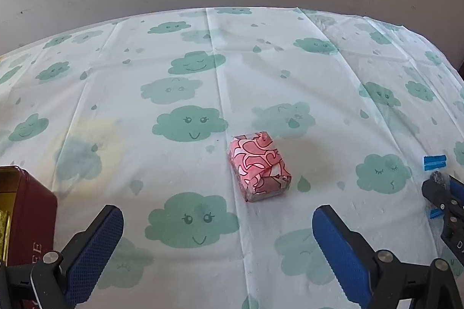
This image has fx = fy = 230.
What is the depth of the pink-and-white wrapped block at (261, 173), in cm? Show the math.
Physical size ≈ 5.0 cm
Opposite edges: (248, 134), (270, 197)
Size in the image = sqrt((270 - 248)^2 + (197 - 134)^2) = 67 px
Depth = focal length * physical size / size in the image = 230 * 5.0 / 67 = 17.2 cm
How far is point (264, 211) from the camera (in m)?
0.167
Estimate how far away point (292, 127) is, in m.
0.214
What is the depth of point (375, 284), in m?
0.052
